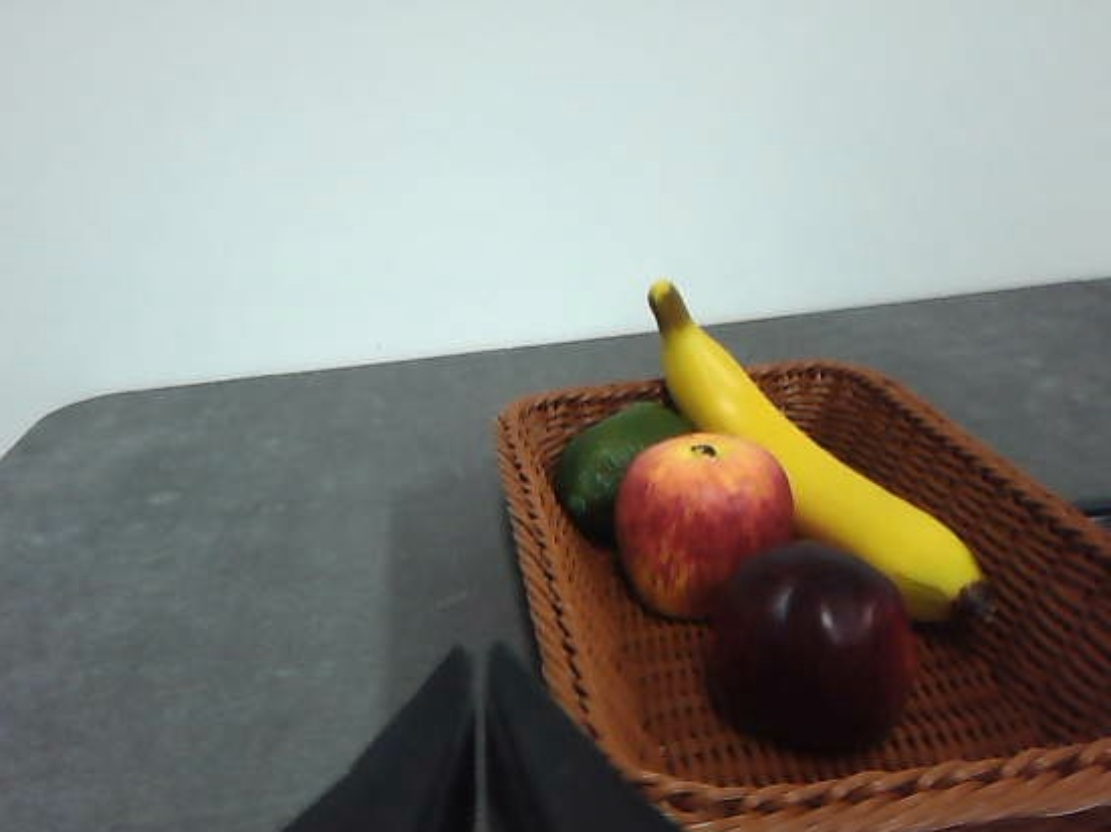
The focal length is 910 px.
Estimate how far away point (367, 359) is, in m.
0.74
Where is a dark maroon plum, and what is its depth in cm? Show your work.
Location: (813, 661)
Edge pixels: (812, 542), (812, 748)
Apparent size = 748 - 542 = 206 px
True size ≈ 6.4 cm
Depth = focal length * true size / apparent size = 910 * 6.4 / 206 = 28.3 cm
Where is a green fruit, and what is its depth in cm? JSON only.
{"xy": [597, 456], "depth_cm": 41.1}
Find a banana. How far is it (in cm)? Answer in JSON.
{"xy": [843, 510], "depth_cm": 36.4}
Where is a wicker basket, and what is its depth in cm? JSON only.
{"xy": [993, 774], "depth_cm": 21.8}
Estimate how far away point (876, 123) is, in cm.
70.3
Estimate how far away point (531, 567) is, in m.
0.32
